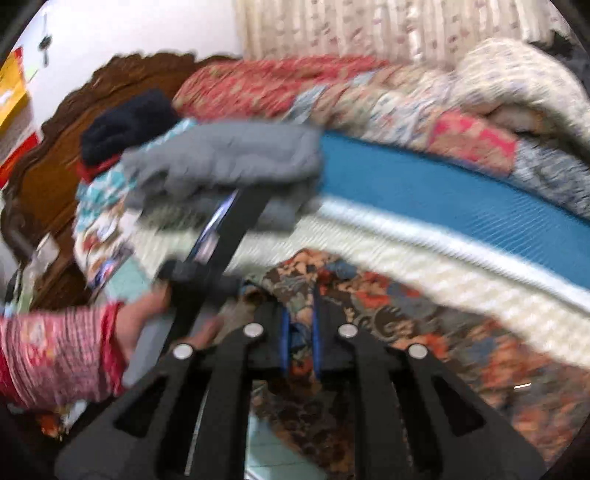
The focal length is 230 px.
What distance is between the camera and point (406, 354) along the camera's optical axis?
2.57 inches

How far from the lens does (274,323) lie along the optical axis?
0.291 ft

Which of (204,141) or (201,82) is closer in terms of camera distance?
(204,141)

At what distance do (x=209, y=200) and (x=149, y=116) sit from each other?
2.625 feet

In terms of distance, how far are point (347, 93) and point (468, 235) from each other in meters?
0.550

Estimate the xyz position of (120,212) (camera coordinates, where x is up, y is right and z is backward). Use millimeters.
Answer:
(81, -598, -587)

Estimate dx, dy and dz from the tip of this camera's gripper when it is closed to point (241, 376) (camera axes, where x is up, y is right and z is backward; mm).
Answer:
(-6, -19, 70)

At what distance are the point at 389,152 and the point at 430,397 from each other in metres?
0.588

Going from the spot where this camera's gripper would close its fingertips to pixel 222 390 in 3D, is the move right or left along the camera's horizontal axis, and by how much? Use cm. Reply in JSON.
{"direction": "left", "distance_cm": 2.3}

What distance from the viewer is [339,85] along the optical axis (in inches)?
24.86

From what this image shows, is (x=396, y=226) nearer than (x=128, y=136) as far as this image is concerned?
Yes

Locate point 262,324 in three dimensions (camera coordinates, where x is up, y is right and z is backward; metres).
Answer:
(-0.036, -0.015, -0.087)

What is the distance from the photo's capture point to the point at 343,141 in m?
0.610

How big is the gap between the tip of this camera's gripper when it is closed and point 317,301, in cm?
2.7

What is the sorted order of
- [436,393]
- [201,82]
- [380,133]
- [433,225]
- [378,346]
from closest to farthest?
1. [436,393]
2. [378,346]
3. [433,225]
4. [380,133]
5. [201,82]

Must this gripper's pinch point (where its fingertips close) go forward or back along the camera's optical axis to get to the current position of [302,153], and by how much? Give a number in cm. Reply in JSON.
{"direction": "forward", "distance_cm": 22.0}

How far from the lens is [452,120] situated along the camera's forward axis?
42.6 centimetres

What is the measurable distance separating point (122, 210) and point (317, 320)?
2.636 feet

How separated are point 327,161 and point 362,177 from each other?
0.116m

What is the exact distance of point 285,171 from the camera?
34.0 centimetres

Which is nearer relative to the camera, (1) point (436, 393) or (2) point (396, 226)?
(1) point (436, 393)

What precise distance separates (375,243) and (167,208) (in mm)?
400

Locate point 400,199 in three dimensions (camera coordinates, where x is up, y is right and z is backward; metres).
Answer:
(0.071, 0.196, -0.401)

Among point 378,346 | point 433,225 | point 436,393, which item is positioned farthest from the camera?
point 433,225

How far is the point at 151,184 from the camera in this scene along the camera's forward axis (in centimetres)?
34.7

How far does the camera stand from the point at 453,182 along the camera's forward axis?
0.408 meters

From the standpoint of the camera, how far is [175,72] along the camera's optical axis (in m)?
0.966
